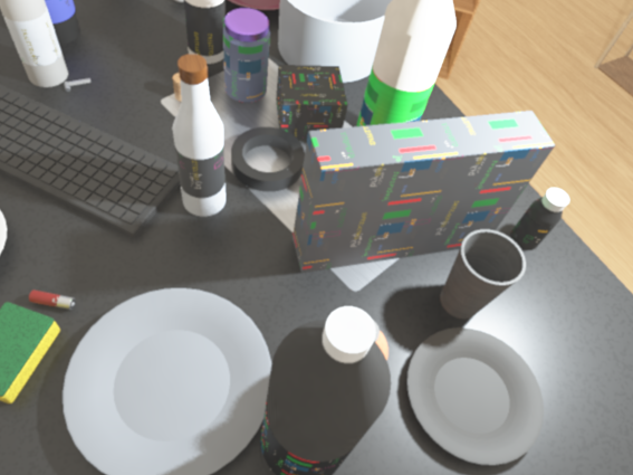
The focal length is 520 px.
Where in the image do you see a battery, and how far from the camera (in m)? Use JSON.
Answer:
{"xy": [51, 300], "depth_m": 0.610}

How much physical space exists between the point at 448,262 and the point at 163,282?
388 millimetres

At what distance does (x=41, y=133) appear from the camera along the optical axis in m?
0.750

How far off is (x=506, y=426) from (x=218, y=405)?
33.2 centimetres

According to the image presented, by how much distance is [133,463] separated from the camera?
0.520 m

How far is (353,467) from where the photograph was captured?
21.98 inches

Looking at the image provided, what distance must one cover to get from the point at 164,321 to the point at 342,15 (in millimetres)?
708

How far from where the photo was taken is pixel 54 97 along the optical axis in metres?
0.817

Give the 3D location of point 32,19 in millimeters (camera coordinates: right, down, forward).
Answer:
(-406, -311, 739)

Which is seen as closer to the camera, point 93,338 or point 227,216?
point 93,338

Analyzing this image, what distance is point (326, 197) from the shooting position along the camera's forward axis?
0.564m

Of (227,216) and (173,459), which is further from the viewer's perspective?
(227,216)

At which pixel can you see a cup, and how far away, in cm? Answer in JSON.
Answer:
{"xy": [488, 263], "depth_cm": 66.2}

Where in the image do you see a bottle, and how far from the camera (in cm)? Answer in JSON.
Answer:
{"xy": [539, 219], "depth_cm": 70.7}

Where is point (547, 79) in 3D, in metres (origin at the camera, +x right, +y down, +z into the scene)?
(0.924, -0.628, 2.109)

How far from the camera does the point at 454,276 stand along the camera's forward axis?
631 millimetres

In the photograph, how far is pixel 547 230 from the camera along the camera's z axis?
72.0 cm

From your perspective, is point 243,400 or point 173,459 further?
point 243,400

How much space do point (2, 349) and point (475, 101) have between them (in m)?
1.819

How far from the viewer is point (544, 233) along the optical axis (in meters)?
0.724
